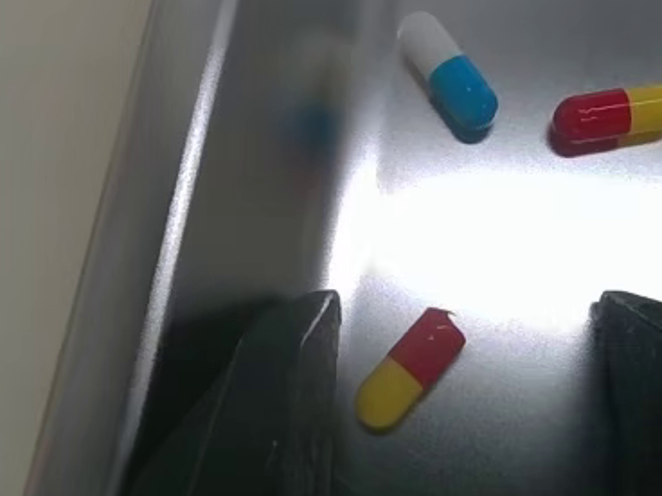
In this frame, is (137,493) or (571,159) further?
(571,159)

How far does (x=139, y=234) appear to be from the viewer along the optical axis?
0.256 ft

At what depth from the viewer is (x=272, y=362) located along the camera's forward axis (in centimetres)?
8.3

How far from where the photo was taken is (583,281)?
0.101 m

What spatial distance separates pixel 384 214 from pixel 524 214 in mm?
21

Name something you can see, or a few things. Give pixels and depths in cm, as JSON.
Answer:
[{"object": "blue-white capsule", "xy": [447, 70], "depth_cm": 10.6}]

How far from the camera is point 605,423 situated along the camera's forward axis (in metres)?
0.094

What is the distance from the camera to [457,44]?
11.2 cm

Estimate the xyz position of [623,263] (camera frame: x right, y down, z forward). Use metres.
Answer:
(0.043, 0.002, 0.101)

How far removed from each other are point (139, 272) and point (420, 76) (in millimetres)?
57

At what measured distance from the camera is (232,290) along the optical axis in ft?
0.281

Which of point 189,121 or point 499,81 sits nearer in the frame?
point 189,121

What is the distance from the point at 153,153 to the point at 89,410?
2.8 cm

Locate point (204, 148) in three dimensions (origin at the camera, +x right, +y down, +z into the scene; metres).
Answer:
(-0.014, -0.011, 0.082)

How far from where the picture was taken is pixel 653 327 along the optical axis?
8.5 centimetres

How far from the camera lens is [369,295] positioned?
0.103m

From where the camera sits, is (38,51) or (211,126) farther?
(38,51)
